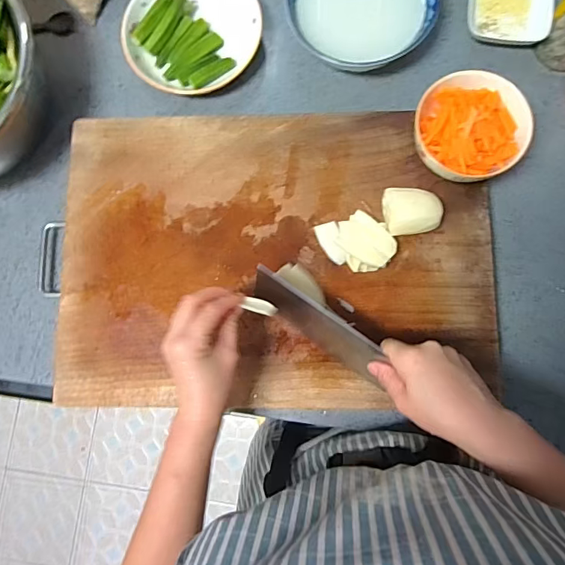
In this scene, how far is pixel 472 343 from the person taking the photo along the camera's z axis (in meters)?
0.487

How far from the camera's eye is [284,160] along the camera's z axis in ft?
1.718

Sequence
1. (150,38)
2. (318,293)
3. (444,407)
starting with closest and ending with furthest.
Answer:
1. (444,407)
2. (318,293)
3. (150,38)

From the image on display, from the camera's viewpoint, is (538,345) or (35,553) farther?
(35,553)

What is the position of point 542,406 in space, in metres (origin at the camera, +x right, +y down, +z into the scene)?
(0.296, 0.140, 0.500)

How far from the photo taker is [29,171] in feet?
1.869

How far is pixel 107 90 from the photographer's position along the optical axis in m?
0.582

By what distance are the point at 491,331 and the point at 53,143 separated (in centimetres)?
58.7

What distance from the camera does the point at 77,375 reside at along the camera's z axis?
499mm

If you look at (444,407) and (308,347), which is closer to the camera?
(444,407)

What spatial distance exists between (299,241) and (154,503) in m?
0.303

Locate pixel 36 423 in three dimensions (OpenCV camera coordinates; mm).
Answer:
(-705, 405, 1263)

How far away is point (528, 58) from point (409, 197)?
0.268 m

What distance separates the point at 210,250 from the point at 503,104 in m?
0.355

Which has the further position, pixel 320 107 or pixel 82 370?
pixel 320 107

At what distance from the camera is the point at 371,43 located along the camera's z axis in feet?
1.769

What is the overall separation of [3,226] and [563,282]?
0.688m

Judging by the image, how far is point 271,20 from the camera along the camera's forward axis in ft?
1.895

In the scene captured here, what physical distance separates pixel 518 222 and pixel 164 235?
1.387 ft

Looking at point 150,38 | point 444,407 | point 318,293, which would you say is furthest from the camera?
point 150,38

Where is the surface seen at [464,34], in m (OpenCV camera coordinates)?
(0.234, -0.318, 0.564)

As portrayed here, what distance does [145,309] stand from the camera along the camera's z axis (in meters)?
0.509

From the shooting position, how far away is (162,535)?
1.213 ft
